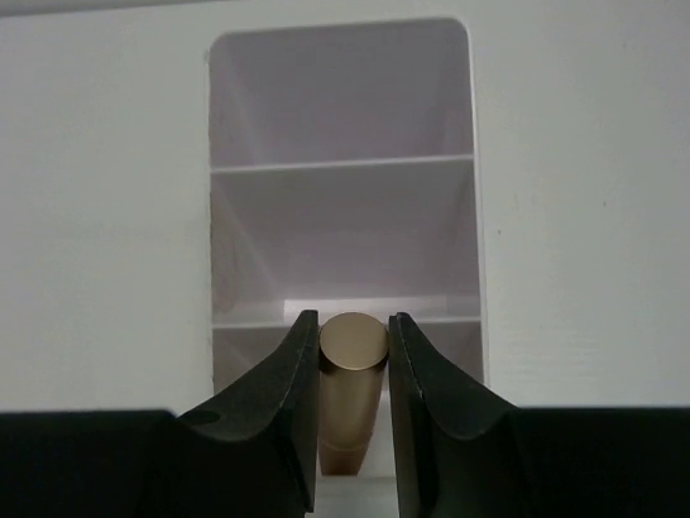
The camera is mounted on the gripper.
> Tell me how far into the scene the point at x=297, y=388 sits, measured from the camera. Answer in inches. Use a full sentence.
The point at x=297, y=388 is at a depth of 3.6 inches.
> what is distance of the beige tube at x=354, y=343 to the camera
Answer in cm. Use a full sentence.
Relative to the camera, the beige tube at x=354, y=343 sits at a depth of 13.0 centimetres.
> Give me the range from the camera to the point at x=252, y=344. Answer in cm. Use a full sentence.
The estimated depth of the point at x=252, y=344 from the camera is 18.1 centimetres.
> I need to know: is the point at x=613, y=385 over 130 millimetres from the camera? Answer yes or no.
Yes
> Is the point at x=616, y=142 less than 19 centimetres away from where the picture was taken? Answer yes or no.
No
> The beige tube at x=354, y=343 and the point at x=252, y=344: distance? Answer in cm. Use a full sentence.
Measured in 3D, the distance from the beige tube at x=354, y=343 to the point at x=252, y=344 is 6.4 centimetres.
